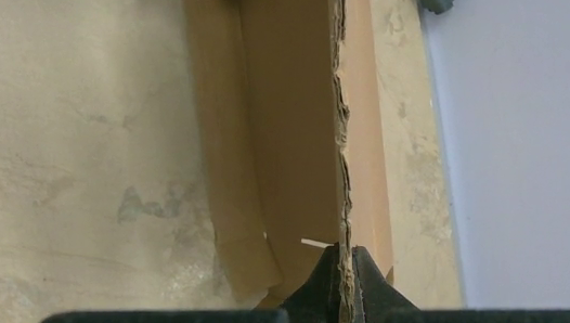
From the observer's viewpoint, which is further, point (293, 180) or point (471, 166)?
point (471, 166)

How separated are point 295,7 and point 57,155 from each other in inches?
9.78

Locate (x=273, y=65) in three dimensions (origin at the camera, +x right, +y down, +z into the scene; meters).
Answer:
(-0.010, -0.098, 0.485)

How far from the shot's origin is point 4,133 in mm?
405

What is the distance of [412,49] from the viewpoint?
2.237 ft

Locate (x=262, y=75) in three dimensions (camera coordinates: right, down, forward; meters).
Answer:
(-0.021, -0.090, 0.496)

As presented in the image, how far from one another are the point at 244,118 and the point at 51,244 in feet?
0.690

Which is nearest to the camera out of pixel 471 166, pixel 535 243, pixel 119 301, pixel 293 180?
pixel 119 301

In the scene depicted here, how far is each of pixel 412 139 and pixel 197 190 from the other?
33.4 cm

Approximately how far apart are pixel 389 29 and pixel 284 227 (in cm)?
33.3

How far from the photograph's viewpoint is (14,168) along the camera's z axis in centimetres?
40.8

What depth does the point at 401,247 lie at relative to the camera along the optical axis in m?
0.647

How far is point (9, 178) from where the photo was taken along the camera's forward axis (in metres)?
0.405

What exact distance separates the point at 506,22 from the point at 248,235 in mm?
457

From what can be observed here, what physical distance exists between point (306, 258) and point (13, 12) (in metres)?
0.338

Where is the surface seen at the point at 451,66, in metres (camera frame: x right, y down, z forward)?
(0.260, -0.148, 0.702)

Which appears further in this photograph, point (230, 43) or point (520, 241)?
point (520, 241)

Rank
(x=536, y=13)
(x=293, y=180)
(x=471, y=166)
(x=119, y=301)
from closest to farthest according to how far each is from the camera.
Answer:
(x=119, y=301)
(x=293, y=180)
(x=536, y=13)
(x=471, y=166)

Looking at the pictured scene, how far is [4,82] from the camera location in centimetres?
40.6

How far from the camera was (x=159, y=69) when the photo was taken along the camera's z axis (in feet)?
1.556

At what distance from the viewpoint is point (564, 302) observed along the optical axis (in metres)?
0.619

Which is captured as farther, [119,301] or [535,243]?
[535,243]

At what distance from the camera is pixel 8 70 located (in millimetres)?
408
